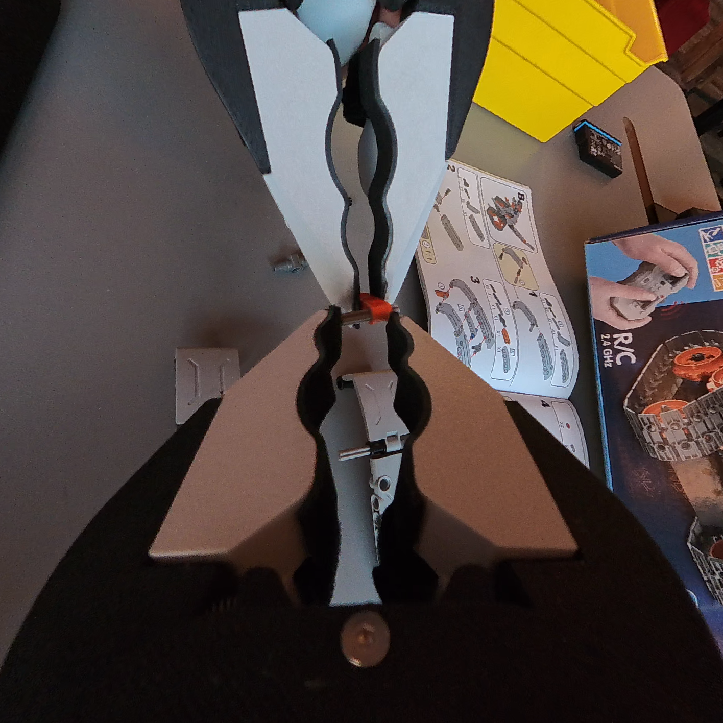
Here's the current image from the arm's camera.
Depth comparison between point <15, 558> and point <666, 364>: which is farther?
[A] point <15, 558> [B] point <666, 364>
B

Depth comparison between point <425, 197> and point <245, 495>: which is farther?
[A] point <245, 495> [B] point <425, 197>
B

Depth comparison between the grey axle @ <355, 317> and point <102, 48>: which is farther?
[A] the grey axle @ <355, 317> [B] point <102, 48>
B

Depth comparison between point <420, 300> and point <33, 376>: which is farther?
[A] point <33, 376> [B] point <420, 300>
B

What is the Euclidean distance between the grey axle @ <355, 317> and point <33, 376>?
[A] 0.50 metres [B] 0.25 metres [C] 0.13 metres [D] 0.06 metres
C

